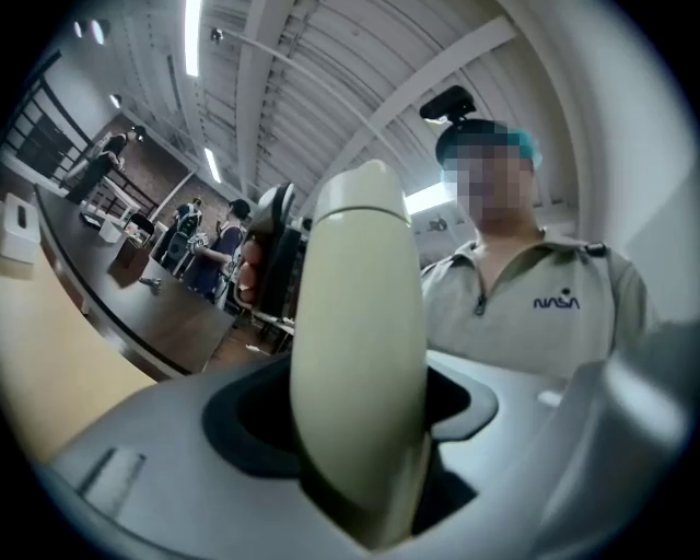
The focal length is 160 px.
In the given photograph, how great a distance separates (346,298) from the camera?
6.7cm

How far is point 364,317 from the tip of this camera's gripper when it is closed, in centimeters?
5.8

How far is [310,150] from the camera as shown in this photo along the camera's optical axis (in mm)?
2087

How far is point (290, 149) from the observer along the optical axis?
218.9 cm

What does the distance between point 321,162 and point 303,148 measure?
35.0 cm

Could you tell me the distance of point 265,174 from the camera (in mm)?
3064

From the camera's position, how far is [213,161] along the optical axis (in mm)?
2332

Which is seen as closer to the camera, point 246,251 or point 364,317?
point 364,317

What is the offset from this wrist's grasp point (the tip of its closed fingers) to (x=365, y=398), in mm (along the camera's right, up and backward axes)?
(-2, 2, 53)

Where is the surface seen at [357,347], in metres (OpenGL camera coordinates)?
(0.002, -0.029, -0.061)

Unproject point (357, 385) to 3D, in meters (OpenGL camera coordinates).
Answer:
(0.002, -0.045, -0.058)

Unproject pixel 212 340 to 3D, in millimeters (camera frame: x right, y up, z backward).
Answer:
(-596, -297, -554)

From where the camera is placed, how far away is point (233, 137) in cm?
228.4

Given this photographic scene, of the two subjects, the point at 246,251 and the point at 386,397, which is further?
the point at 246,251

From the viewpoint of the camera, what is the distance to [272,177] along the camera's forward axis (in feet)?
10.065

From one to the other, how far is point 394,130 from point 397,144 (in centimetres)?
16.7

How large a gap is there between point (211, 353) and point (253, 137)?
3164 mm

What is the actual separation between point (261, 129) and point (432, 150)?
258.0cm

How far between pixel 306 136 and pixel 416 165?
5.064 ft

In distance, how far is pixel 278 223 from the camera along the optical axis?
0.291ft

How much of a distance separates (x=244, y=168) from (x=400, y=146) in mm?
2891

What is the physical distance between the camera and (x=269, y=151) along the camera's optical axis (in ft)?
7.810
